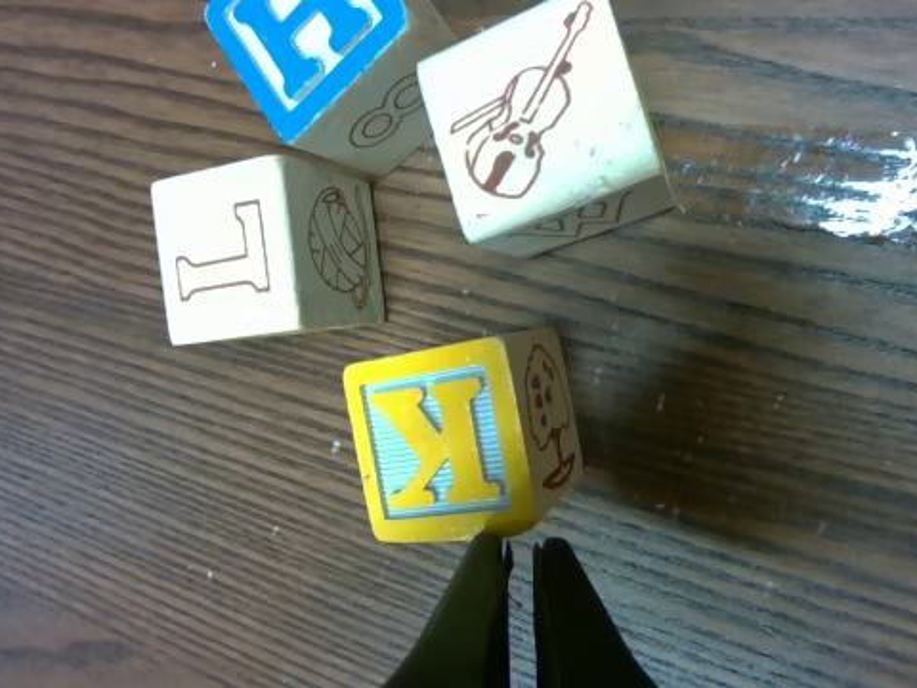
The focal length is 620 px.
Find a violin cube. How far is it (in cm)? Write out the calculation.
Pixel: (553, 163)
Edge pixels: (442, 161), (639, 95)
Span in pixels = sqrt((639 - 442)^2 + (161 - 95)^2) = 208 px
Real span: about 3.0 cm
Depth = focal length * real span / span in pixels = 620 * 3.0 / 208 = 8.9 cm
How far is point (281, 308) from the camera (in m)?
0.106
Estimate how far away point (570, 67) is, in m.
0.088
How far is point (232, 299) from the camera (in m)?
0.108
